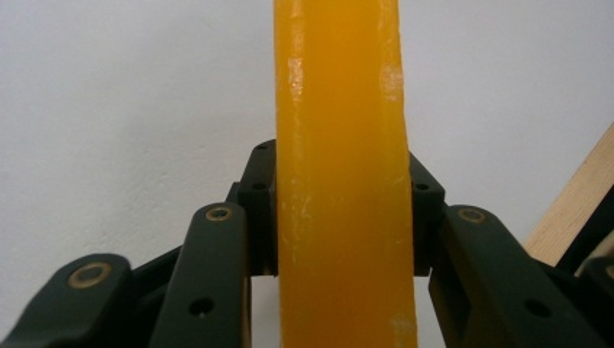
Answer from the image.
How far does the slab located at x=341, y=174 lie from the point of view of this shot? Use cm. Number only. 7.5
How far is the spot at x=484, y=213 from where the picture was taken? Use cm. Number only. 7.7
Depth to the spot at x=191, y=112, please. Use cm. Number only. 17.0
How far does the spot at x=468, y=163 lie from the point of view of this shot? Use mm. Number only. 176
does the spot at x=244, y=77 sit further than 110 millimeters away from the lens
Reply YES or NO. YES
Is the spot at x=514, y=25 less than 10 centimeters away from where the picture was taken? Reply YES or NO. NO
